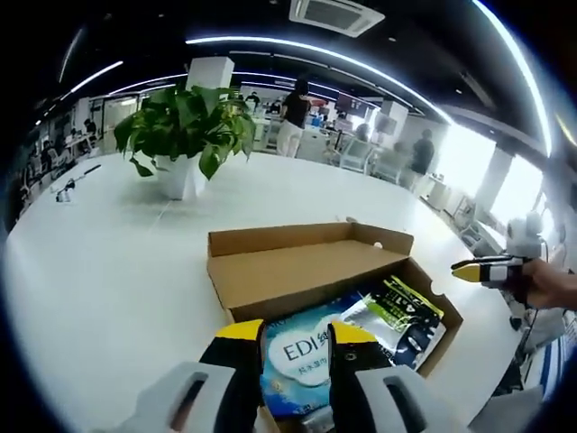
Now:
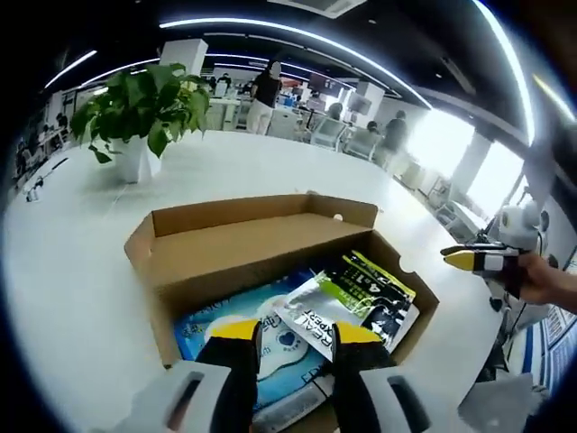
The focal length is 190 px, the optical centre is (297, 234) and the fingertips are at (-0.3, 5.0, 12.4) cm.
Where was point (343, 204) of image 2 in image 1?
[381, 233]
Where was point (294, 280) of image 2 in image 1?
[346, 301]
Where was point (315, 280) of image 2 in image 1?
[363, 301]
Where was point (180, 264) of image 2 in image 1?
[247, 286]
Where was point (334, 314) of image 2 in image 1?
[378, 330]
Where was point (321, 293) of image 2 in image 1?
[368, 312]
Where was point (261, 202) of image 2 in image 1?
[311, 229]
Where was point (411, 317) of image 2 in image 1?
[439, 333]
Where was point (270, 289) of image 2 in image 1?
[326, 308]
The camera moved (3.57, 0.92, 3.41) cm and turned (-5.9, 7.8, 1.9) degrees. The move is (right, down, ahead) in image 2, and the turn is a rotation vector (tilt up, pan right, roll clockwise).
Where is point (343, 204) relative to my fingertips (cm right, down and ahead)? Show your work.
In image 1: (381, 233)
Lens distortion: too large to triangulate
Depth: about 32.6 cm
Right of the camera: about 8.1 cm
Down from the camera: about -5.3 cm
From the fingertips = (right, down, depth) - fingertips = (8.1, -5.3, 32.6) - (-0.3, 5.0, 12.4) = (8.4, -10.3, 20.2) cm
If I closed now, would that point be between the fingertips? no
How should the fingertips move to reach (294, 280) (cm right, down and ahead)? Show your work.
In image 1: (346, 301)
Lens distortion: too large to triangulate
Depth: about 21.0 cm
Right of the camera = (x - centre x) * depth / focal length = (294 - 297) * 21.0 / 190 = -0.3 cm
Down from the camera = (y - centre y) * depth / focal length = (280 - 234) * 21.0 / 190 = 5.1 cm
From the fingertips = (right, down, depth) - fingertips = (-0.3, 5.1, 21.0) - (-0.3, 5.0, 12.4) = (0.0, 0.1, 8.6) cm
If I closed now, would that point be between the fingertips? no
